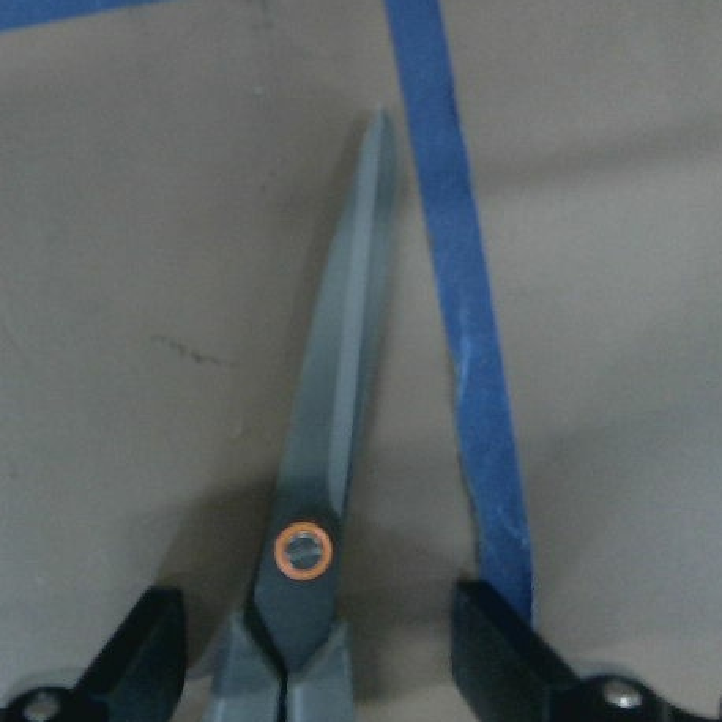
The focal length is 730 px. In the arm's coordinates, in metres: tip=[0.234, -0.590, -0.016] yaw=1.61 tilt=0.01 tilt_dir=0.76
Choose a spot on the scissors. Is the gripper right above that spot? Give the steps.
Scissors: at (341, 431)
Spot straight below the gripper: (313, 614)
Offset right in the image ≈ 0.005 m
Offset up in the image ≈ 0.044 m
Image right, in the arm's axes = (cos(yaw), sin(yaw)) = (cos(1.61), sin(1.61)) = (-0.039, 0.999)
Image up, in the arm's axes = (-sin(yaw), cos(yaw)) = (-0.999, -0.039)
Move = offset right * image right + offset up * image up = 0.005 * (-0.039, 0.999) + 0.044 * (-0.999, -0.039) = (-0.044, 0.003) m
Target = tip + move = (0.234, -0.590) + (-0.044, 0.003) = (0.190, -0.587) m
Length of the move = sqrt((-0.044)^2 + 0.003^2) = 0.044 m
Lined up (within 0.02 m)? 0.044 >= 0.02, so no
